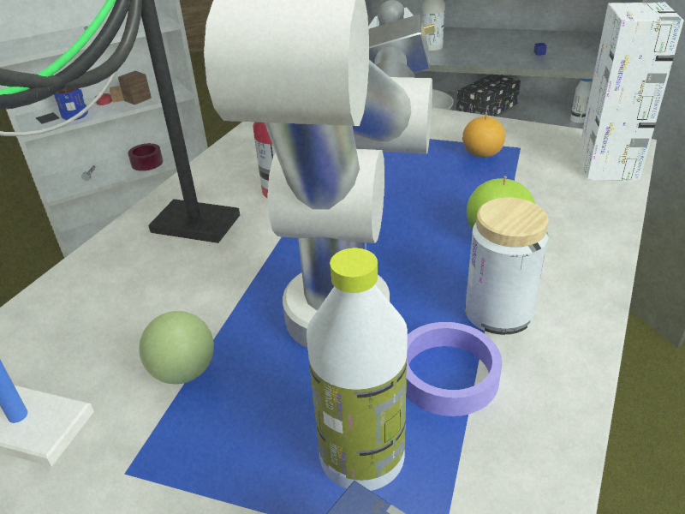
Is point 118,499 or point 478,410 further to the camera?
point 478,410

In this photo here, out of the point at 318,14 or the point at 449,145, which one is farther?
the point at 449,145

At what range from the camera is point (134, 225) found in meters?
0.81

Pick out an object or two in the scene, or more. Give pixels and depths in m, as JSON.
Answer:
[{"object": "ball", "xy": [176, 347], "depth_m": 0.551}, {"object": "jar", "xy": [506, 265], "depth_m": 0.564}]

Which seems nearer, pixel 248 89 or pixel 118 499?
pixel 248 89

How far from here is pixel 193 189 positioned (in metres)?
0.77

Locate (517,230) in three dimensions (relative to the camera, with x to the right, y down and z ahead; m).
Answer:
(0.153, -0.023, 0.551)

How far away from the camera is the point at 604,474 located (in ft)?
4.57

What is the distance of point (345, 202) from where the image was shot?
0.52 m

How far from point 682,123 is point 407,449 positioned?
1286 mm

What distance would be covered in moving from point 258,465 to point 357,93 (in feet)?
1.01

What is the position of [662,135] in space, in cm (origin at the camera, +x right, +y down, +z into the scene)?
(77.4, -29.3, 153.0)

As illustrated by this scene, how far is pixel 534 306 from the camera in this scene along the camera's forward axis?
24.10 inches

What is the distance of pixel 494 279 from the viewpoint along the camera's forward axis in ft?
1.90

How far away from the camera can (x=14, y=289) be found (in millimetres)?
2013

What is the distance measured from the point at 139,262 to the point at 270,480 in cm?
34.7

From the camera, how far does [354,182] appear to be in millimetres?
516

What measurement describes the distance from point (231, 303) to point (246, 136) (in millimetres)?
401
